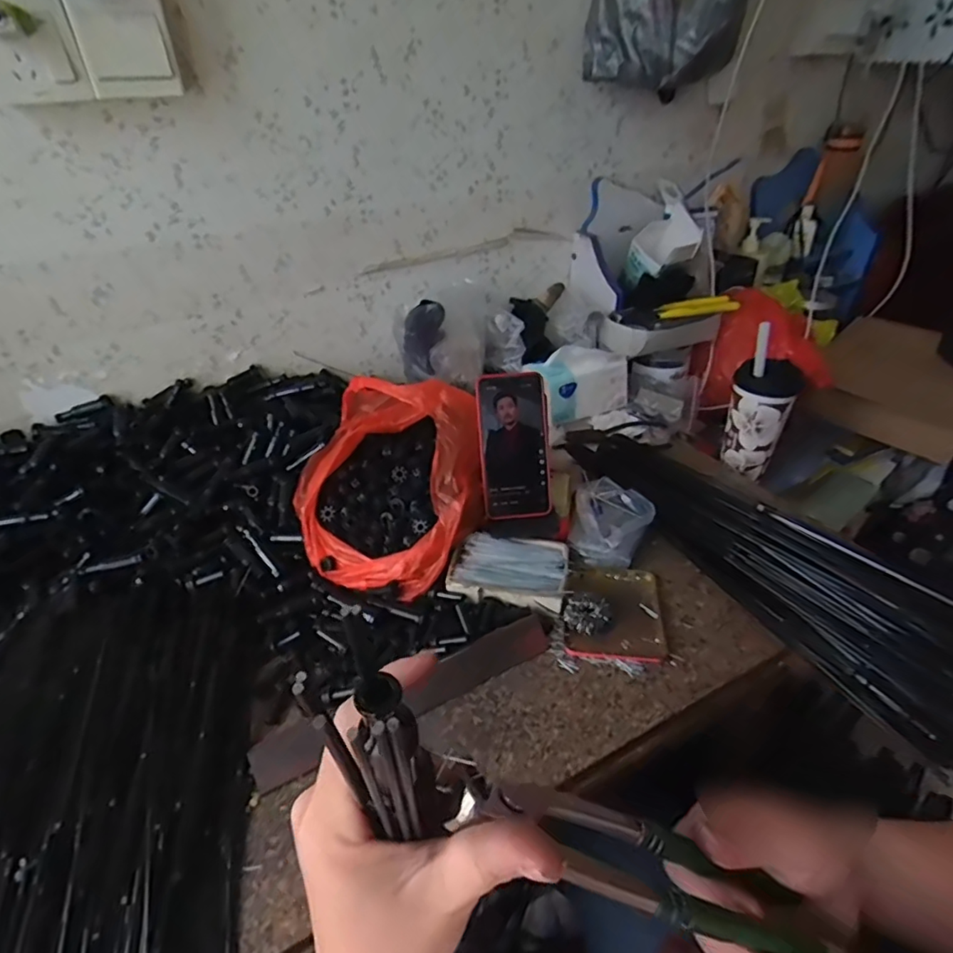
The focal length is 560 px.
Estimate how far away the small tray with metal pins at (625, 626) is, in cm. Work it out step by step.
Edge pixels: (564, 638), (667, 638)
Physical span across the line of sight: about 10.9 cm
Apparent span = 667 - 564 = 103 px
Depth = focal length * physical span / apparent span = 560 * 10.9 / 103 = 59.3 cm
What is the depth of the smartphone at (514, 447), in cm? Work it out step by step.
Edge pixels: (509, 373), (521, 519)
Physical span across the line of sight: about 16.7 cm
Apparent span = sqrt((521 - 509)^2 + (519 - 373)^2) = 146 px
Depth = focal length * physical span / apparent span = 560 * 16.7 / 146 = 64.1 cm
